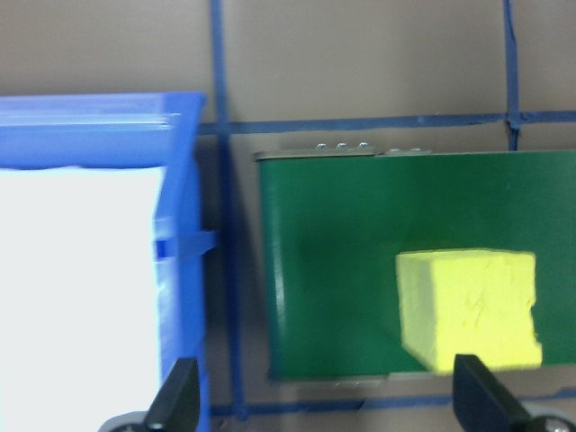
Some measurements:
Which is farther away in this picture, the spot at (37, 121) or the yellow block @ (470, 309)?
Between the yellow block @ (470, 309) and the spot at (37, 121), the one that lies farther from the camera is the spot at (37, 121).
Compute the depth difference, the spot at (449, 50) minus the spot at (392, 328). Measure in centimeters.
With the spot at (392, 328) set to zero depth, the spot at (449, 50) sits at 6.9 cm.
What is the distance between the yellow block @ (470, 309) and the spot at (25, 329), measured point to point in centimeters?
Measured point to point, the yellow block @ (470, 309) and the spot at (25, 329) are 31.9 cm apart.
If I'm looking through this camera, how far away is the spot at (419, 15) in centimeters?
The estimated depth of the spot at (419, 15) from the camera is 34.9 cm.
How far from the camera would you say the spot at (25, 329) is in centimeters?
The spot at (25, 329) lies at roughly 31.9 cm from the camera.
Between the spot at (489, 91) and the spot at (453, 243), what's closest to the camera?
Of the spot at (489, 91) and the spot at (453, 243), the lower depth value goes to the spot at (453, 243).
